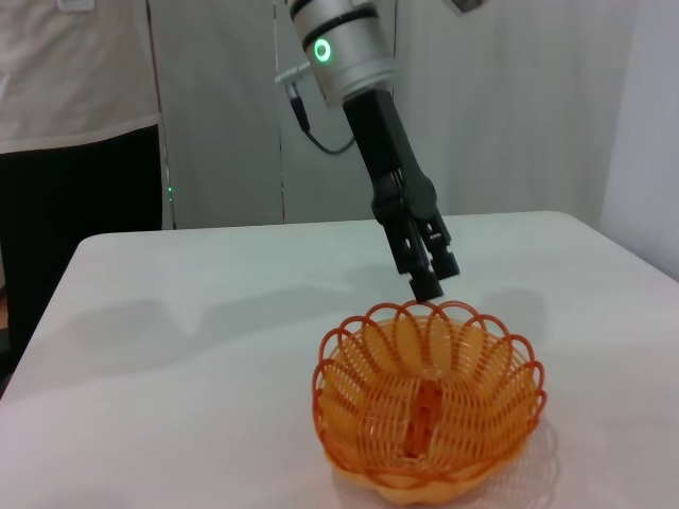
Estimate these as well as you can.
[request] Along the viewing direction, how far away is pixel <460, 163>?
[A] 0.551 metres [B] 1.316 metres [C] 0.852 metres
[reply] [B]
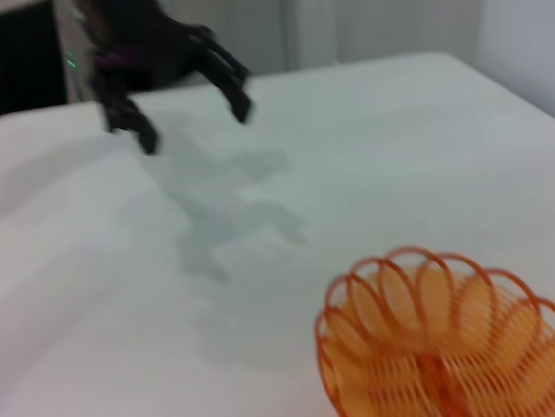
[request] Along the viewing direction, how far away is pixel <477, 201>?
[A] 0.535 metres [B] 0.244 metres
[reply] [A]
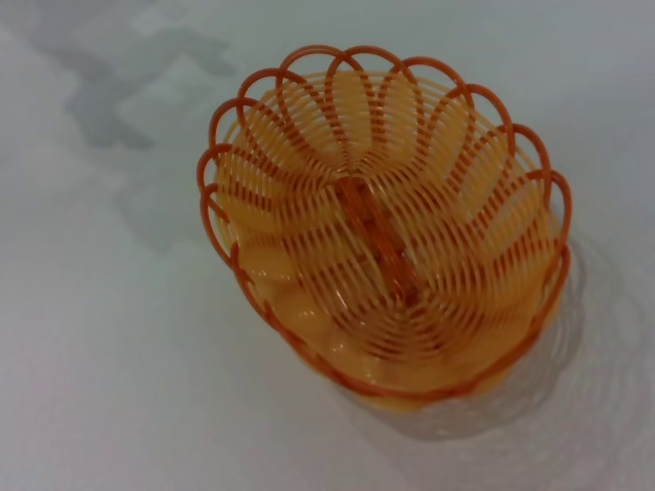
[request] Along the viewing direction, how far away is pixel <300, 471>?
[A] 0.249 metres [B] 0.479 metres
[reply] [A]
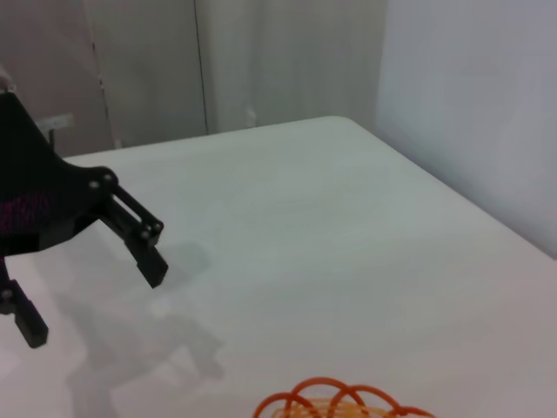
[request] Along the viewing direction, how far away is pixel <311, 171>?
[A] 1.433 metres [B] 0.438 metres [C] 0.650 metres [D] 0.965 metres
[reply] [C]
